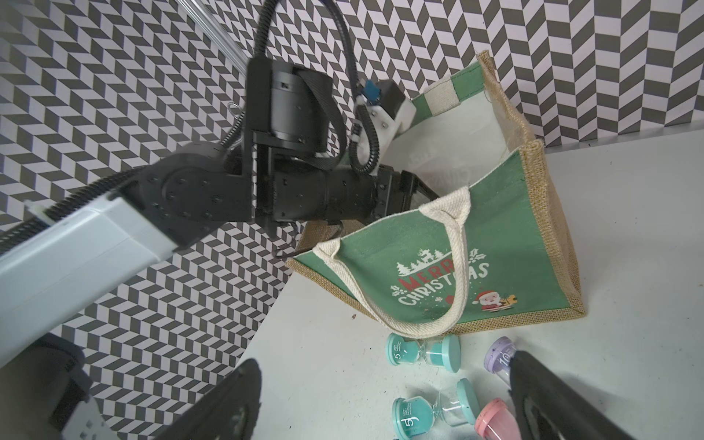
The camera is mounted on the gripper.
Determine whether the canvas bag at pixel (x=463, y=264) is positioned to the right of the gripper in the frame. yep
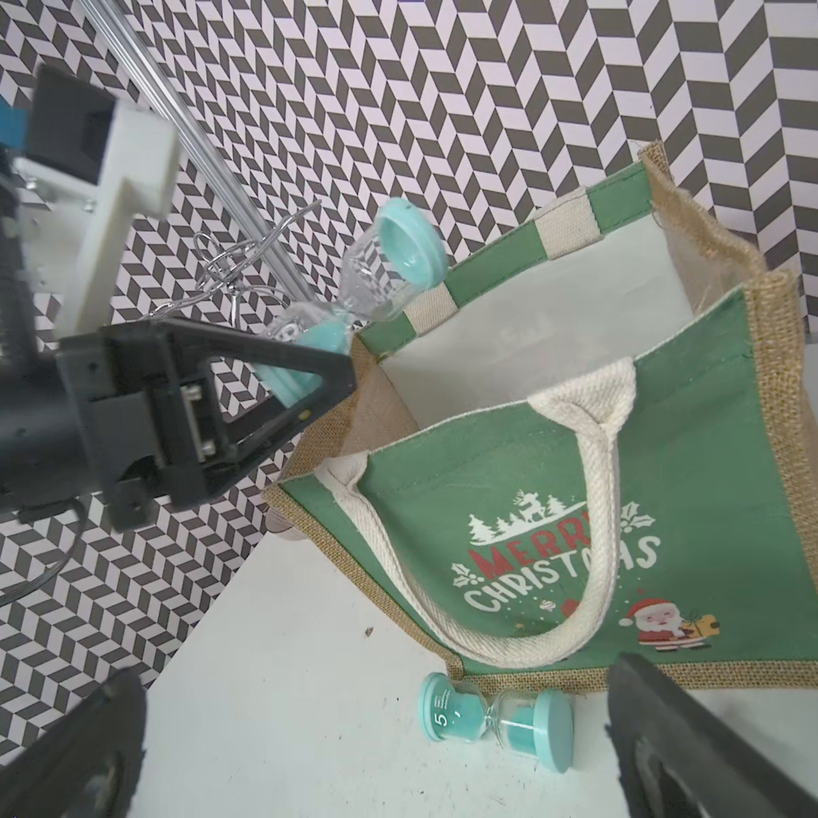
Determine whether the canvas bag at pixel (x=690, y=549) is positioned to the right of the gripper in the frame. yep
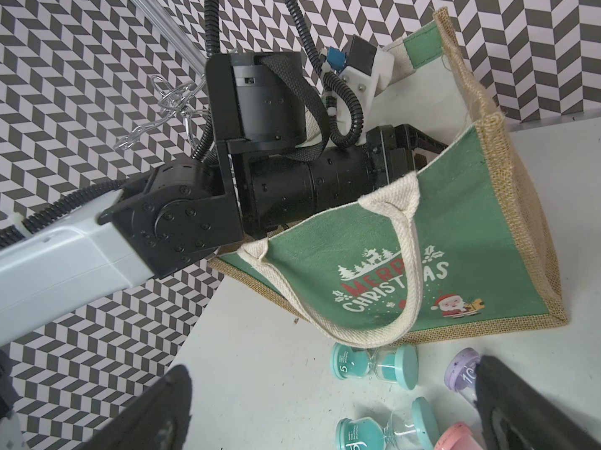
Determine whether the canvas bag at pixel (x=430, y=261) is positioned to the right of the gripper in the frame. yep
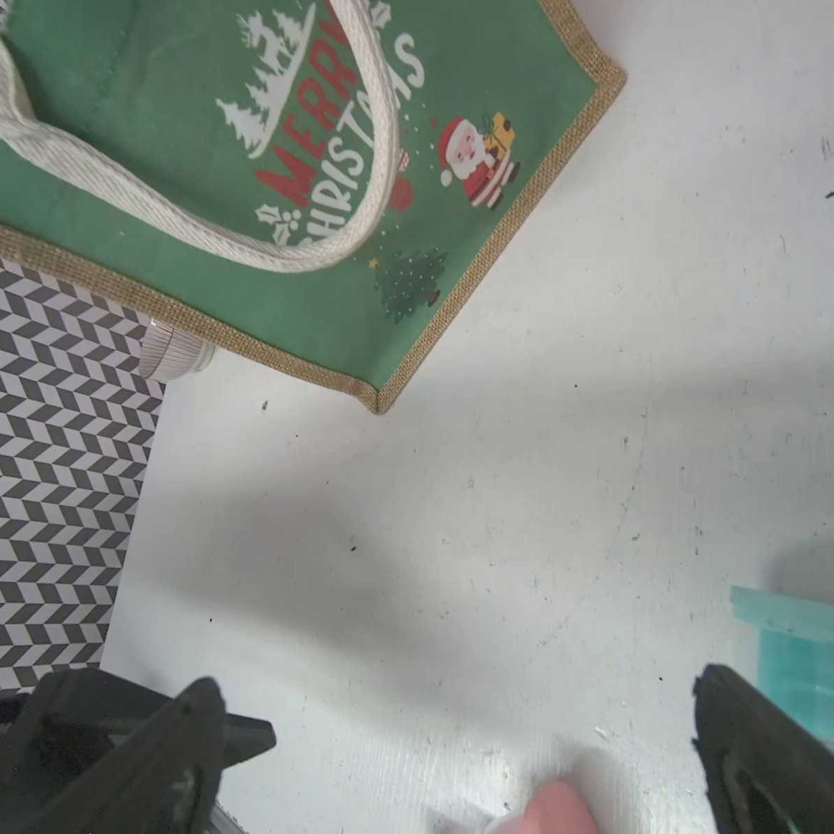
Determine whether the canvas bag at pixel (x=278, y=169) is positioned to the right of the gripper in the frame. nope
